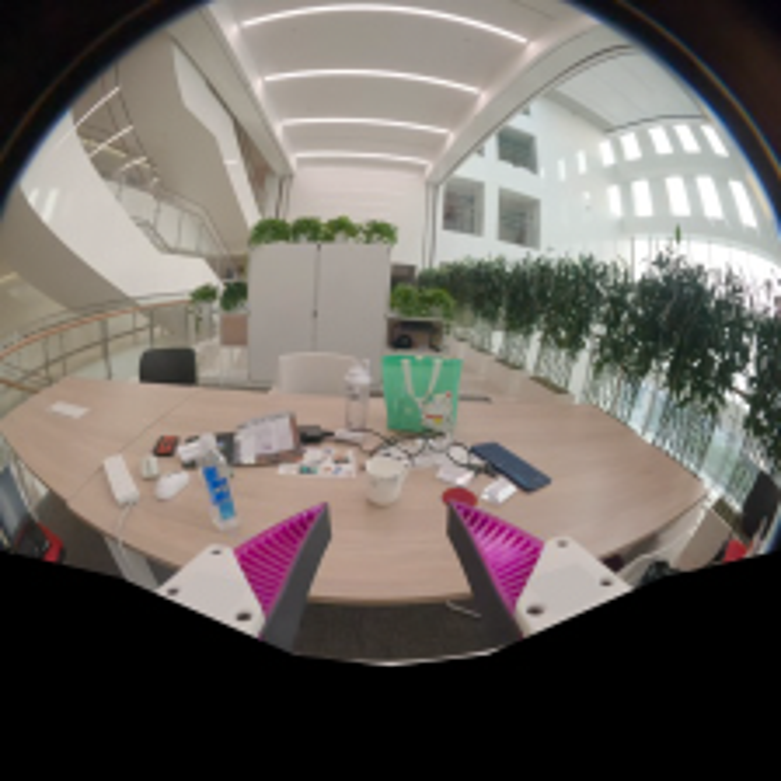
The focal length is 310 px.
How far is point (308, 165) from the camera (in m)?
6.67
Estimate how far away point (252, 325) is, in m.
3.09
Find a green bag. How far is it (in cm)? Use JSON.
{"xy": [420, 392], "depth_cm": 101.7}
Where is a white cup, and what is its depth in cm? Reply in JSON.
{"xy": [385, 475], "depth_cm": 64.0}
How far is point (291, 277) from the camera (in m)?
2.98
